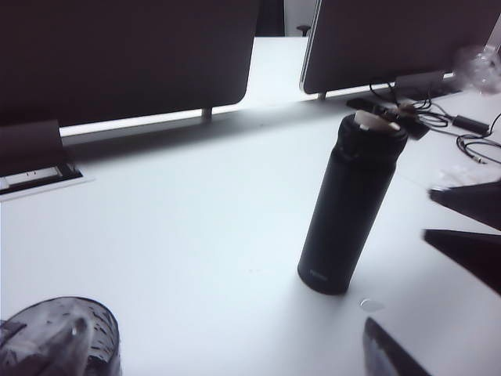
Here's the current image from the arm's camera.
Does the thermos lie left or right of the jaws? Answer: Right
how far in front of the tool tip is the thermos, along the approach
I need it in m. Answer: Approx. 0.243 m
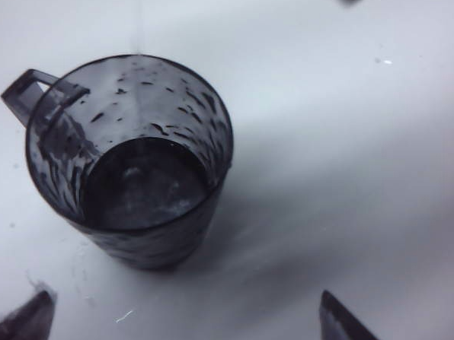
Does the cup at pixel (142,180) lie left or right of the jaws? Answer: Left
how far in front of the tool tip is the cup at pixel (142,180), along the approach
I need it in m. Answer: Approx. 0.114 m
